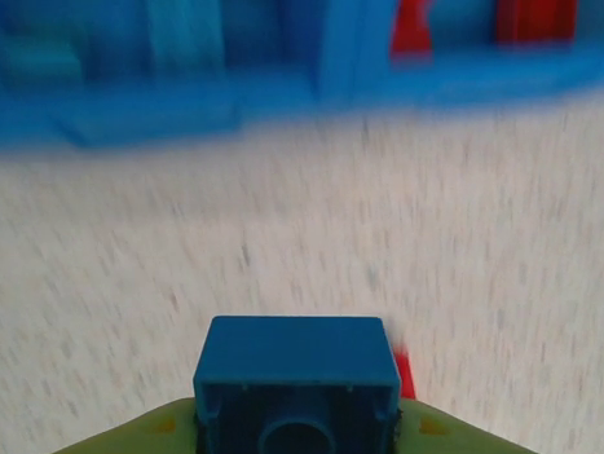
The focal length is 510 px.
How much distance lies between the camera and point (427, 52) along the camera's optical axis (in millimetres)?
231

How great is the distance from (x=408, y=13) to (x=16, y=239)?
209mm

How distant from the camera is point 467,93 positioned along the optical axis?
22.0 cm

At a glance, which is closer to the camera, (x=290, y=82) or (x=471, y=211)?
(x=290, y=82)

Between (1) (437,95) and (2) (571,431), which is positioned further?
(2) (571,431)

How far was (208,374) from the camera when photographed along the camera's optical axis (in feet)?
0.249

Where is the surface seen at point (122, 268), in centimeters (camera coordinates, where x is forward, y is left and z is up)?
(23.6, 8.5, -2.0)

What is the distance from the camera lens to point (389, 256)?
0.256 metres

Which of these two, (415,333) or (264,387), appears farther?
(415,333)

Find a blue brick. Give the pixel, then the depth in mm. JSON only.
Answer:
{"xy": [292, 375], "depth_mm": 76}

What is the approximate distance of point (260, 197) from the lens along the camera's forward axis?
249mm

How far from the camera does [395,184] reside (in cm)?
26.0

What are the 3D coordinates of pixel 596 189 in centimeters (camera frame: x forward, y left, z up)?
(27.7, -16.0, 2.0)

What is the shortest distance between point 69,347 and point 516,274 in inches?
8.92

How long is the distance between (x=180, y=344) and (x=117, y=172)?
0.288ft

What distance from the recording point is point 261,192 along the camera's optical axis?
0.249m

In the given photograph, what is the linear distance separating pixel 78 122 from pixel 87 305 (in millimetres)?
90

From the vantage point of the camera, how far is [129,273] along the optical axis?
0.237 metres
